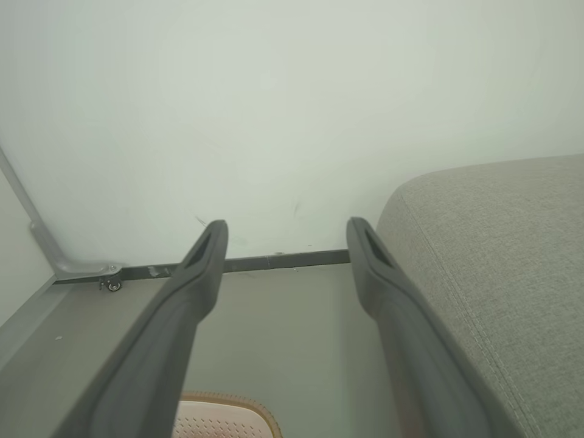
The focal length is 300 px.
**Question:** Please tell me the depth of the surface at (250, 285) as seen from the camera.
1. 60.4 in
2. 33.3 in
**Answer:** 2

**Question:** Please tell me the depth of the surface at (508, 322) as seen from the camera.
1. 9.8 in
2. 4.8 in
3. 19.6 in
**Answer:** 1

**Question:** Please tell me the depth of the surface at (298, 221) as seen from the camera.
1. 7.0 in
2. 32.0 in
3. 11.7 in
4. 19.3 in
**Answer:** 2

